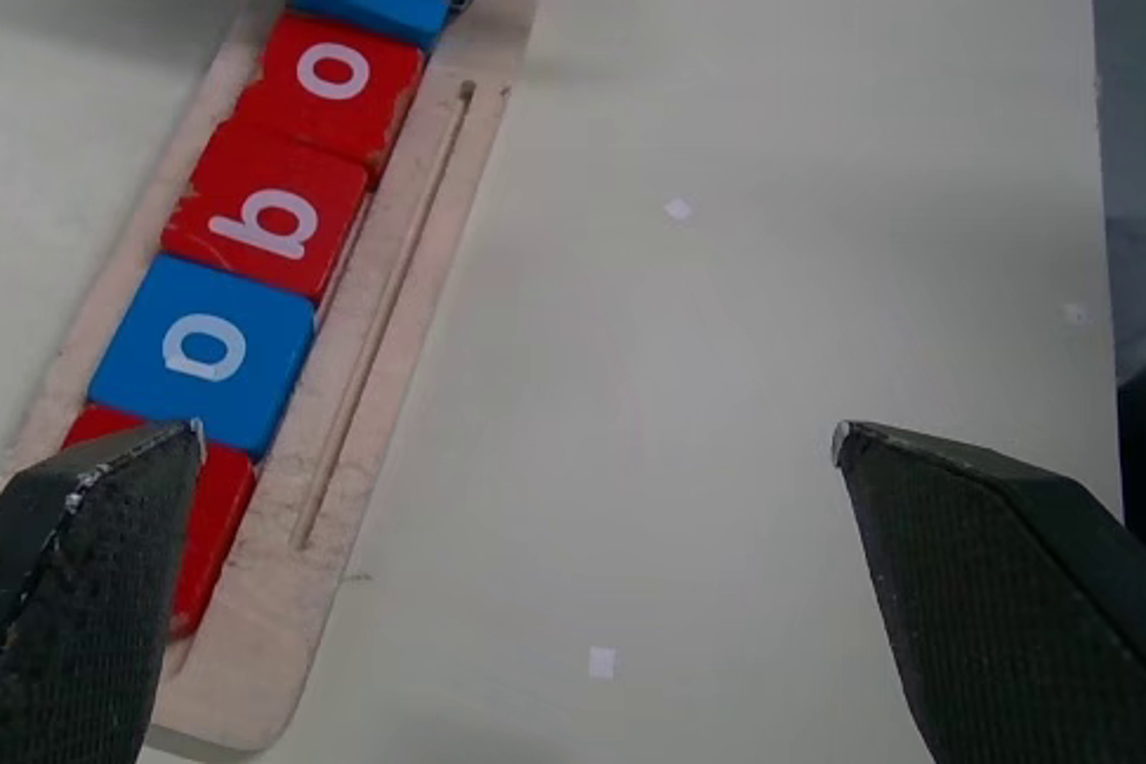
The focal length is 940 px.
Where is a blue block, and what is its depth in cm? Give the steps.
Pixel: (208, 345)
Endpoints: (124, 323), (293, 382)
Apparent span = sqrt((293 - 124)^2 + (382 - 323)^2) = 179 px
Real span ≈ 3.1 cm
Distance = focal length * real span / apparent span = 940 * 3.1 / 179 = 16.3 cm
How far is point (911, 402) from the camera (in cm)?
17.9
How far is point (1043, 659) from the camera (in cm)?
6.8
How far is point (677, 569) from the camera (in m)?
0.161
